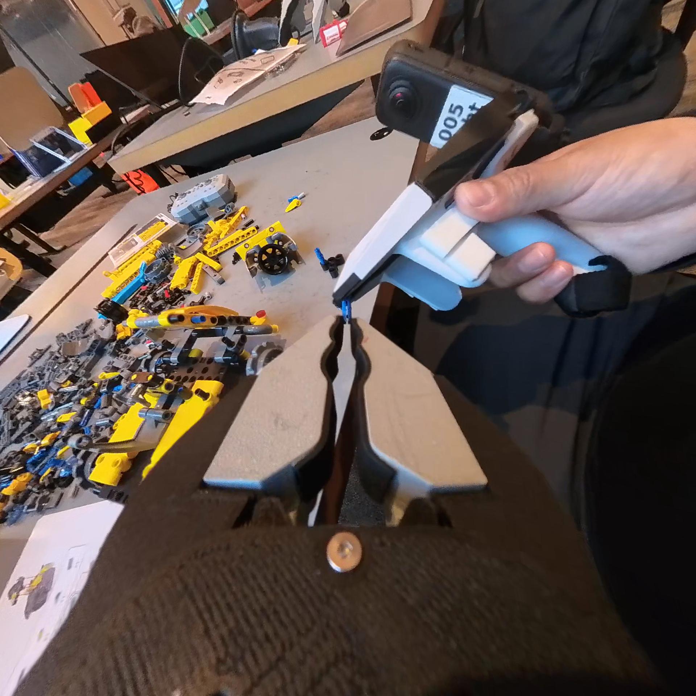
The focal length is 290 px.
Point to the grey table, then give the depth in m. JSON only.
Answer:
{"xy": [339, 181], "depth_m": 0.391}

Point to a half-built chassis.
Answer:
[211,339]

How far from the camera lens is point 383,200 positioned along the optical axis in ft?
1.063

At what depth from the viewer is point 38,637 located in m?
0.176

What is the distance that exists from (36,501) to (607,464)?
0.423 metres

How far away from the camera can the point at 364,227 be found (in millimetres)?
308

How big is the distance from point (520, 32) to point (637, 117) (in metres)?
0.305

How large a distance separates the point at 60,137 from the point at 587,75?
226.7 centimetres

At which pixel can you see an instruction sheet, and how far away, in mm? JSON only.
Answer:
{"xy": [49, 564], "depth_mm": 206}

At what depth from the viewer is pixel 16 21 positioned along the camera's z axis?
4.154m

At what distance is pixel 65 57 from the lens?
4.598 m

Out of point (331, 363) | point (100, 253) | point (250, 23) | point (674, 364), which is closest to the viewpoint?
point (331, 363)

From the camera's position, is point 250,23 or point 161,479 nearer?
point 161,479

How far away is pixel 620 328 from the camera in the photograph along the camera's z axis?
0.791 feet

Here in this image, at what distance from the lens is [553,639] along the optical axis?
41mm

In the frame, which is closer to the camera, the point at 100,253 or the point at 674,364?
the point at 674,364

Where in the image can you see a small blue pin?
[347,310]

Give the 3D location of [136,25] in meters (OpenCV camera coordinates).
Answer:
(-2.505, -3.825, 3.464)

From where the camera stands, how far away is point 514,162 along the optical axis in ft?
0.636

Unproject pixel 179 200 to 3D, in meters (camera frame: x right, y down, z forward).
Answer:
(-0.274, -0.241, 0.476)
